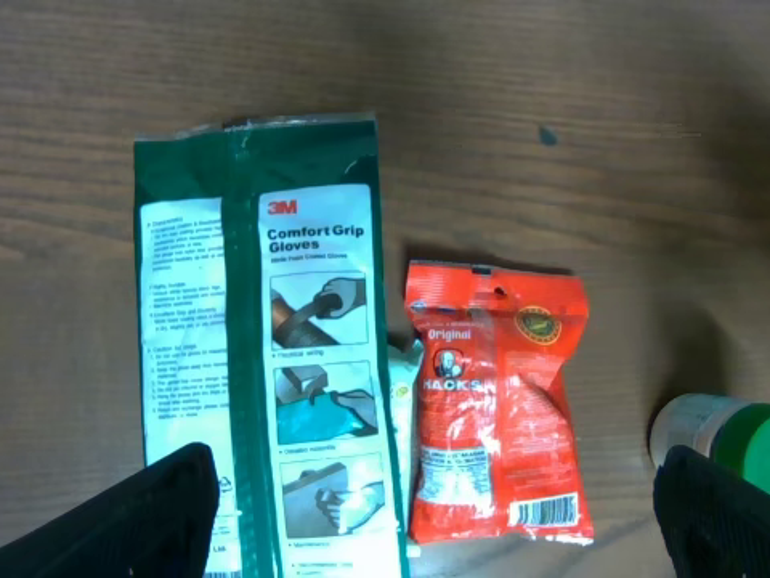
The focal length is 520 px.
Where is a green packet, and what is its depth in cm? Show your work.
Position in the image: (257, 191)
Edge pixels: (142, 364), (385, 343)
Span in pixels = sqrt((385 - 142)^2 + (364 - 343)^2) = 244 px
True span ≈ 13.1 cm
Depth = focal length * true span / span in pixels = 520 * 13.1 / 244 = 27.9 cm
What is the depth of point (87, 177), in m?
0.291
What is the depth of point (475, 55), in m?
0.346
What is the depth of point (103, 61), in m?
0.299
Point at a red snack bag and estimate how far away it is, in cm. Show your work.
Position in the image: (499, 318)
Edge pixels: (496, 268), (502, 533)
Span in pixels = sqrt((502 - 496)^2 + (533 - 268)^2) = 265 px
True span ≈ 15.3 cm
Depth = focal length * true span / span in pixels = 520 * 15.3 / 265 = 30.0 cm
